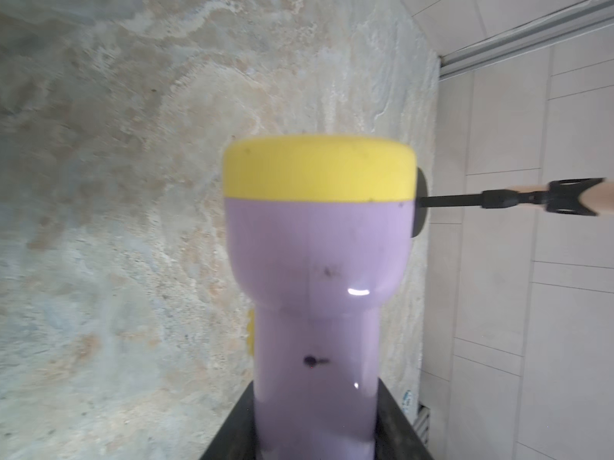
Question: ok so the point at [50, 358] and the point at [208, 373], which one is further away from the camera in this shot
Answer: the point at [208, 373]

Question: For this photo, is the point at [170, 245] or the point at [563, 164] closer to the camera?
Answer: the point at [170, 245]

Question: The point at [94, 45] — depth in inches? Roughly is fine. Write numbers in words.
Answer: six inches

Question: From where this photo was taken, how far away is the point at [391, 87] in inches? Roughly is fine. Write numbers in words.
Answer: fifteen inches

